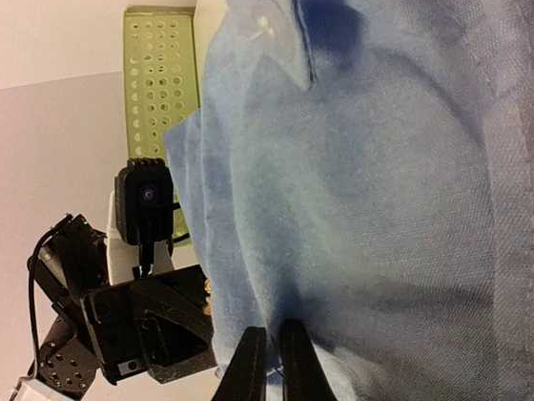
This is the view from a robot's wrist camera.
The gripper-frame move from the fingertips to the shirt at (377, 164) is 0.026 m to the right, 0.057 m up and 0.007 m forward.
